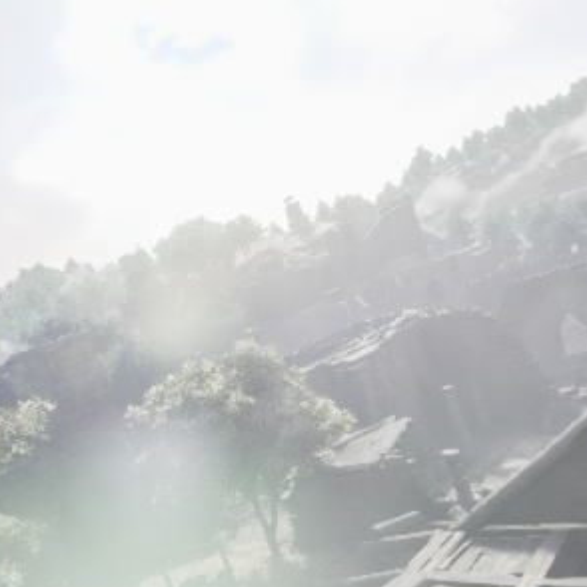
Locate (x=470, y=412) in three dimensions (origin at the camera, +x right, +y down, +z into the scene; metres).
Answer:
(10.10, 7.42, 39.81)

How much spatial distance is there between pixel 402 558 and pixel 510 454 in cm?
1364

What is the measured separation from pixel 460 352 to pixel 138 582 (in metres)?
24.2

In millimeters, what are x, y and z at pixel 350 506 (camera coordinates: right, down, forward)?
(1846, 7335, 21565)

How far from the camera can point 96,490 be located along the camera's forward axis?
2378 cm

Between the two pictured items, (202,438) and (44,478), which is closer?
(202,438)

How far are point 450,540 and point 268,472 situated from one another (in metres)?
7.42

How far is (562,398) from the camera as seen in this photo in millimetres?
36907

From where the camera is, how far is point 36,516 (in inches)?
833

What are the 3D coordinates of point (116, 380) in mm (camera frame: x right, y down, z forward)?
(-11257, 5665, 38911)

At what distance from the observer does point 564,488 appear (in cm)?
1431

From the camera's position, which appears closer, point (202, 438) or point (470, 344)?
point (202, 438)

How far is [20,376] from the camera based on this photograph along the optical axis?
882 inches

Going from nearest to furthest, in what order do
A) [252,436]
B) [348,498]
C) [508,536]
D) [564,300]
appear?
1. [508,536]
2. [252,436]
3. [348,498]
4. [564,300]

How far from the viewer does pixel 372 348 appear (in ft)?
117

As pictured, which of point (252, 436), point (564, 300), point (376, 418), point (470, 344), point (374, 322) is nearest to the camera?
point (252, 436)

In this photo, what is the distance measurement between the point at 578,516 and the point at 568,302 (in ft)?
111

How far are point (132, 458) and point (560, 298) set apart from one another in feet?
104

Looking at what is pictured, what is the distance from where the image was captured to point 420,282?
7531 cm

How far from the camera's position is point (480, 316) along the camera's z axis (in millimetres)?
38825

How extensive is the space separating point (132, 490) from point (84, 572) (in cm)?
436

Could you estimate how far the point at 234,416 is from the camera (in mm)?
19964
